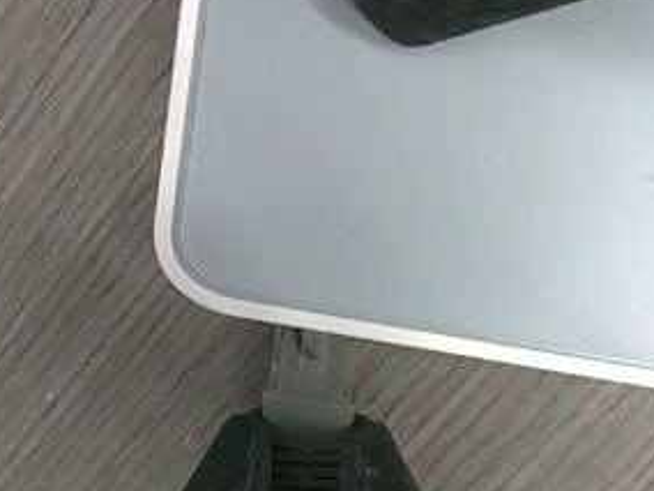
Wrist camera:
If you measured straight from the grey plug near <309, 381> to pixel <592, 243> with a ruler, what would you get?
approximately 1.9 in
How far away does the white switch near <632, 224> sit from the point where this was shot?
approximately 5.1 in
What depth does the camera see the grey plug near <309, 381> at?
approximately 6.0 in
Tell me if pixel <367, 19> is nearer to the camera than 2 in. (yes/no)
no
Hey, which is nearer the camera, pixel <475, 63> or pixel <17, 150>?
pixel <475, 63>
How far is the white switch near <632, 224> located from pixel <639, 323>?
approximately 0.5 in
